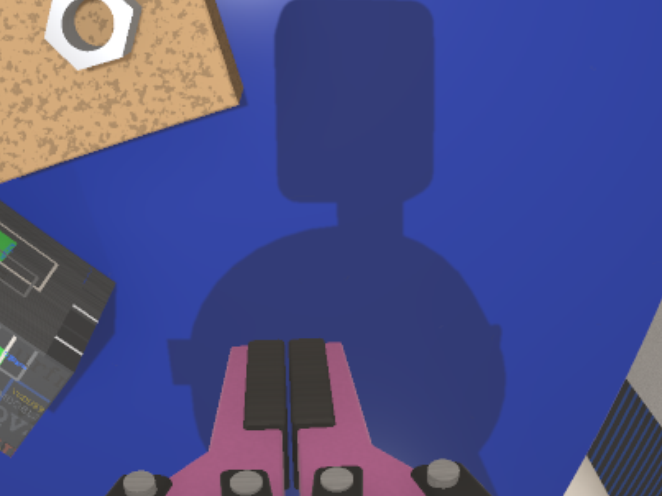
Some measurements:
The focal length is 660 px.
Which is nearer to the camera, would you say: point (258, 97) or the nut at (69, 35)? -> nut at (69, 35)
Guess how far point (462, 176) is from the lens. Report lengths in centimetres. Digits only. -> 25.8
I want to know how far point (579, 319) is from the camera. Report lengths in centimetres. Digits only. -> 29.1
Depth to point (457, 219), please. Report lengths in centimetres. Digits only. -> 26.5
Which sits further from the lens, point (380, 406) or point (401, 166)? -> point (380, 406)
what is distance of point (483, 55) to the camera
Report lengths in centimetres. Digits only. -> 23.8
